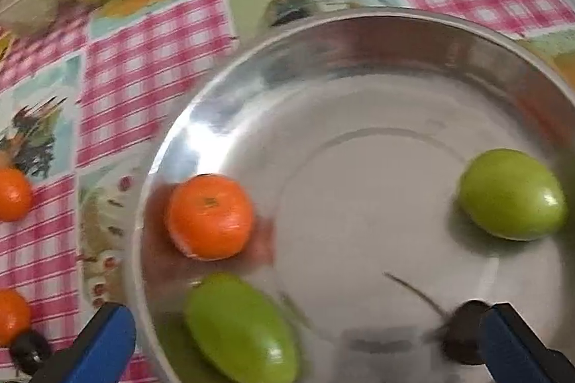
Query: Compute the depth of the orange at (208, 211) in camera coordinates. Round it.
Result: Roughly 0.17 metres
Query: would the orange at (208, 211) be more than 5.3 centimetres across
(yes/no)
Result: No
